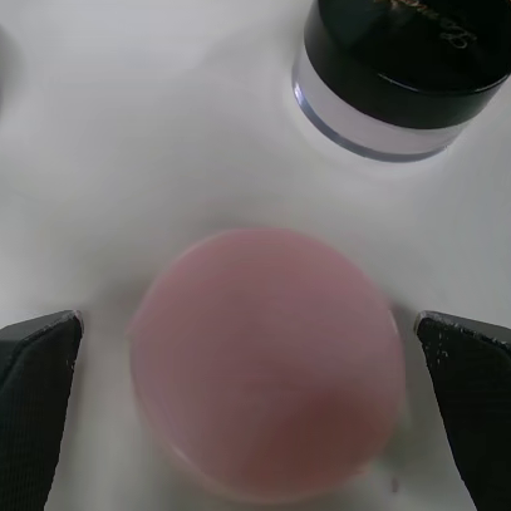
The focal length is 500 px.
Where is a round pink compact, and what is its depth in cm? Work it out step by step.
Location: (270, 377)
Opposite edges: (173, 265), (363, 466)
Span in pixels = √((363 - 173)² + (466 - 265)²) = 277 px
Real span ≈ 4.9 cm
Distance = focal length × real span / span in pixels = 500 × 4.9 / 277 = 8.8 cm
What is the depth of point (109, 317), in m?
0.108
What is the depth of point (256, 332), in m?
0.085
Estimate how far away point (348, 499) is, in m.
0.093
